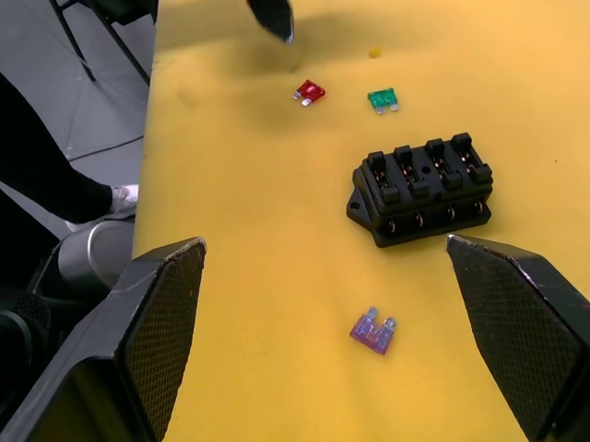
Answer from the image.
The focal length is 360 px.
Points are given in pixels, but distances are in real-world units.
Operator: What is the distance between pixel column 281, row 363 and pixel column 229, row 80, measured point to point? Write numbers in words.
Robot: twenty-two centimetres
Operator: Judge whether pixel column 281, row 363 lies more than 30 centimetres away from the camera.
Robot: no
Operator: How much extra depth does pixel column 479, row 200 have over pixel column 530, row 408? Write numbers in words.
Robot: twelve centimetres
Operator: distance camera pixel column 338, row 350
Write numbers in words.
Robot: seventeen centimetres
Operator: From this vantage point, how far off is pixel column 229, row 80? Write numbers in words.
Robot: twenty-nine centimetres
